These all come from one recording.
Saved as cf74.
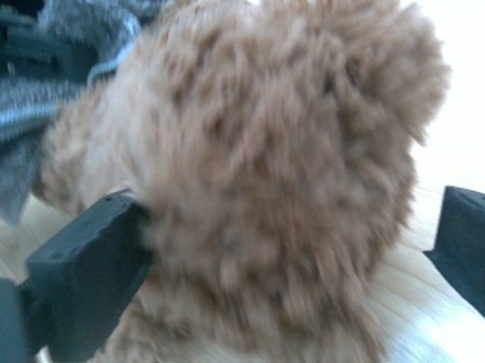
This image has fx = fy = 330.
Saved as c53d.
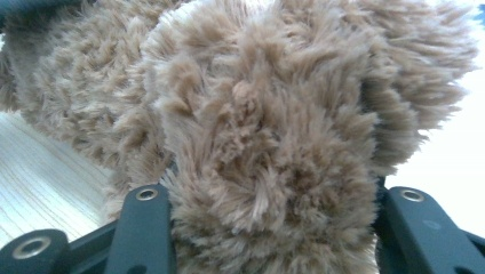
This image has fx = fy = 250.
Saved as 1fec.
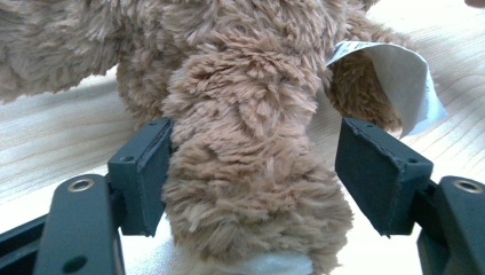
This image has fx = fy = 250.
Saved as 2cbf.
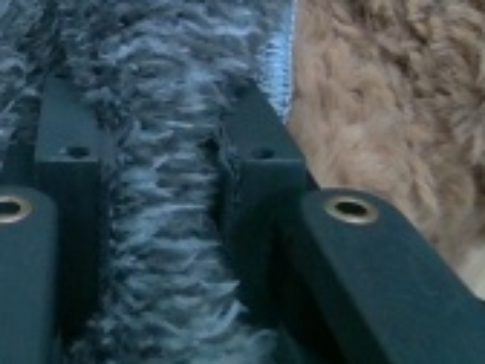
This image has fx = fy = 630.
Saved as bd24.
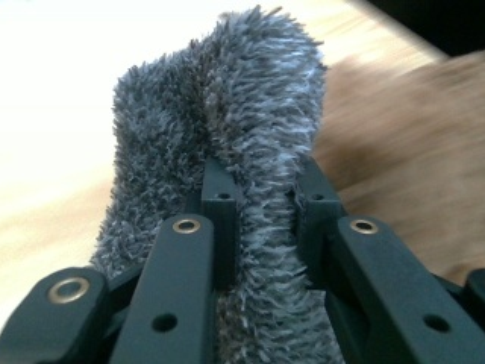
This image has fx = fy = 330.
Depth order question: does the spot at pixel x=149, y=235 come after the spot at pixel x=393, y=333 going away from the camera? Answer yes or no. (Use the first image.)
no

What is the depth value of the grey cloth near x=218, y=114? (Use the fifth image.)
9.8 centimetres

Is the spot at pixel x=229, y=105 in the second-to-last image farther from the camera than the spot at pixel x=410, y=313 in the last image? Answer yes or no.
yes

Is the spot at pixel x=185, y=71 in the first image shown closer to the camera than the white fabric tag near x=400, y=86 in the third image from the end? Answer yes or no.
yes

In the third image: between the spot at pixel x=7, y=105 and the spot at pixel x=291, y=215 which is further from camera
the spot at pixel x=7, y=105

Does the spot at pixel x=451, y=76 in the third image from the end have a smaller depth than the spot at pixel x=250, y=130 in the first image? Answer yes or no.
no

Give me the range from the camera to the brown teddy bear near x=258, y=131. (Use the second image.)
6.6 centimetres

